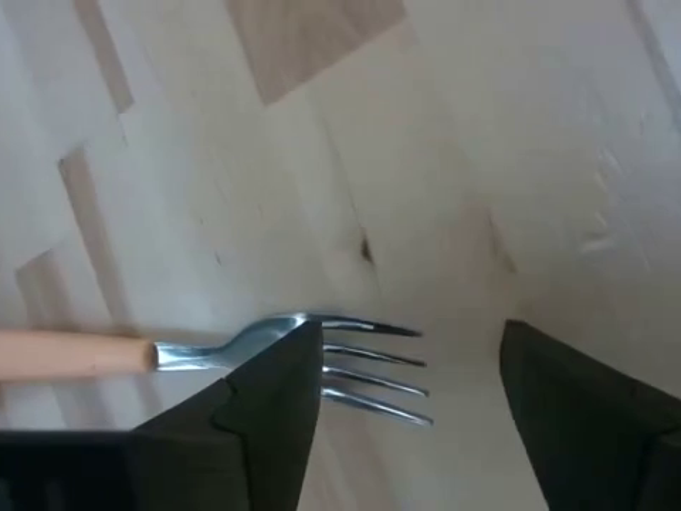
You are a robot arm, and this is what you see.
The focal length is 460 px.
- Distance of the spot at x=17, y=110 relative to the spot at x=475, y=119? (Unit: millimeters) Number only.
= 152
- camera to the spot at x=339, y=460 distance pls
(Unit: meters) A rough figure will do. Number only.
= 0.12
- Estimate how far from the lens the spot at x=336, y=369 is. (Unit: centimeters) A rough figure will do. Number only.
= 11
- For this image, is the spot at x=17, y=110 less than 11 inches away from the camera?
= yep
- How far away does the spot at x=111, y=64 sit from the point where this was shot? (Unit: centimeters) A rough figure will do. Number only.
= 14
